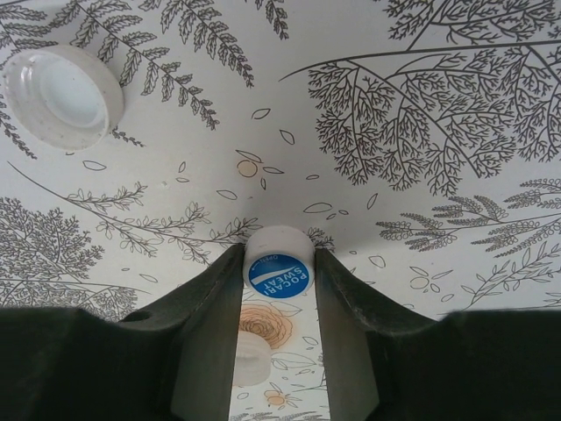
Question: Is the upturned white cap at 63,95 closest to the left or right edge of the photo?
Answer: left

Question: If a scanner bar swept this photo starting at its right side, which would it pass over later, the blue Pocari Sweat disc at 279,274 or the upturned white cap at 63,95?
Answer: the upturned white cap

